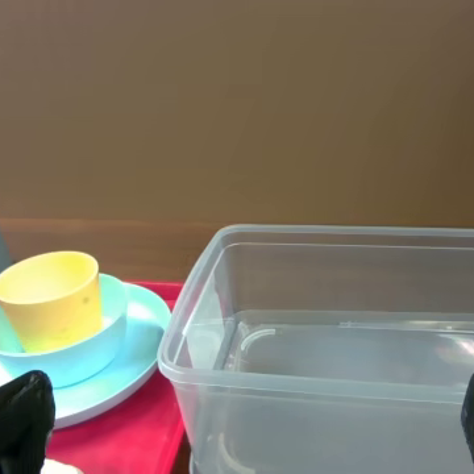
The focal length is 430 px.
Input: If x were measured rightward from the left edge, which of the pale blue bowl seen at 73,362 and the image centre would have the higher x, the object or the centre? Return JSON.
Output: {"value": "the centre"}
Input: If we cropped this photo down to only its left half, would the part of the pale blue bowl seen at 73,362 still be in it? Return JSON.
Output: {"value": "yes"}
